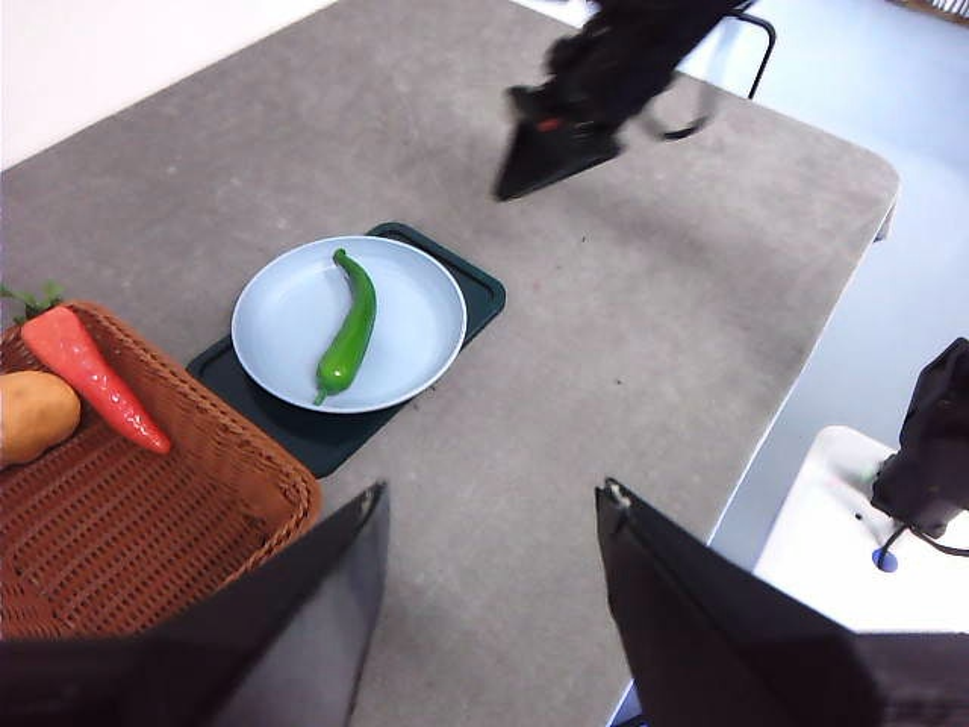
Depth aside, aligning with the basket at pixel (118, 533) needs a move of 0.264 m left and 0.209 m down.
